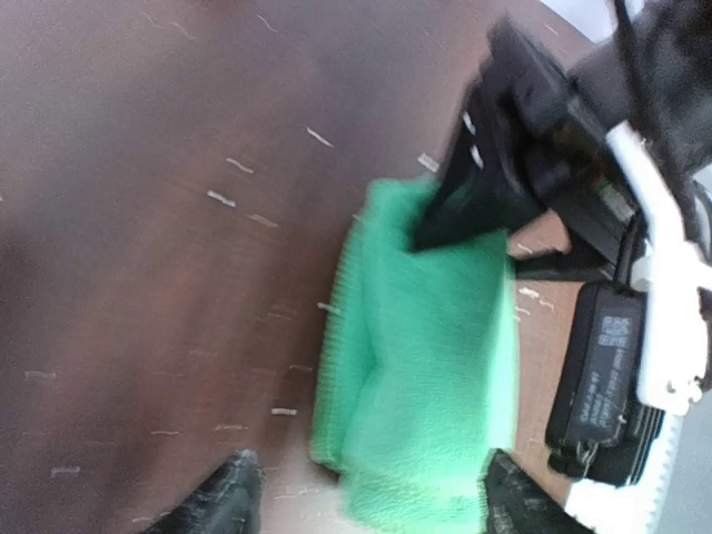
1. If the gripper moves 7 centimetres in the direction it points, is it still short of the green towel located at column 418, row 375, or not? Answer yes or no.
No.
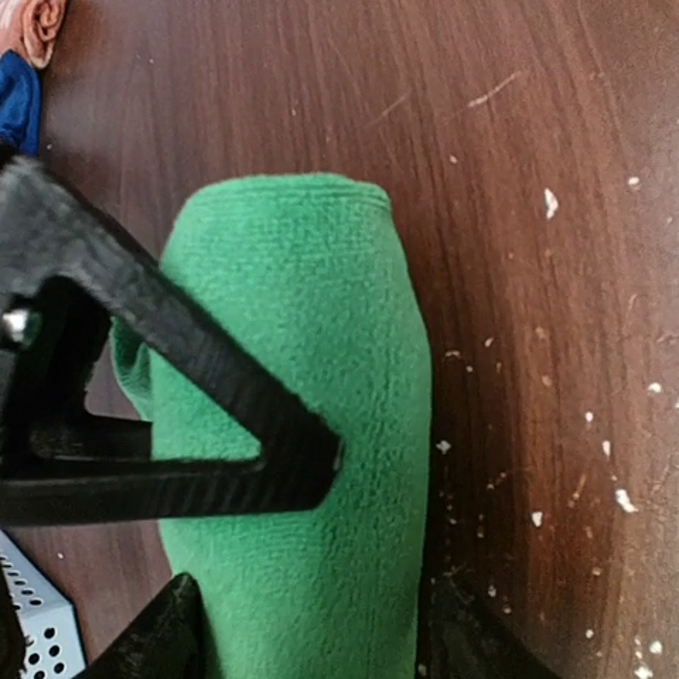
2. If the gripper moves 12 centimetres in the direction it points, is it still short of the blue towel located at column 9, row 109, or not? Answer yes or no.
Yes.
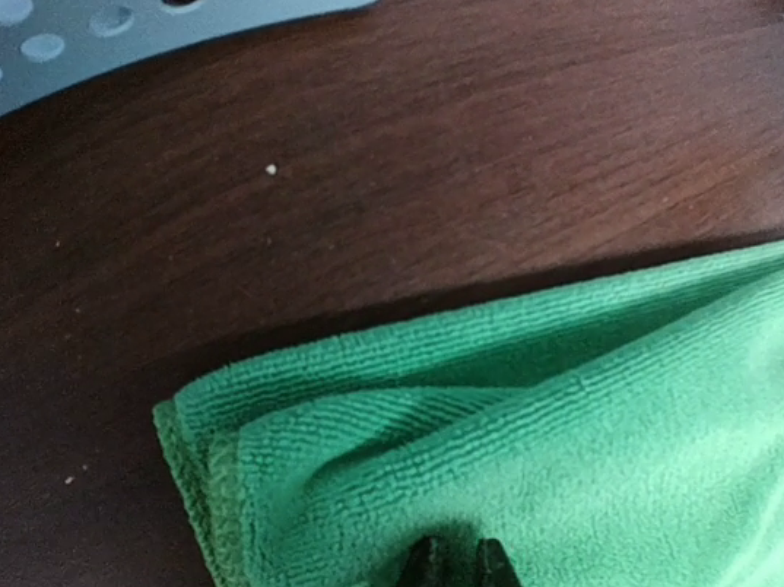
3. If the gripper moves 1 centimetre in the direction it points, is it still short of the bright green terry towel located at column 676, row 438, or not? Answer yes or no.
Yes.
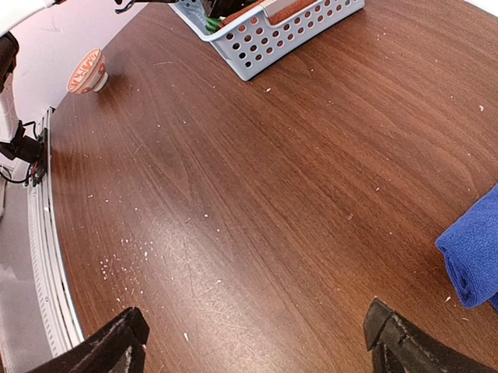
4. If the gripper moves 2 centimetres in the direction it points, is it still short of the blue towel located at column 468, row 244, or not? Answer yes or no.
Yes.
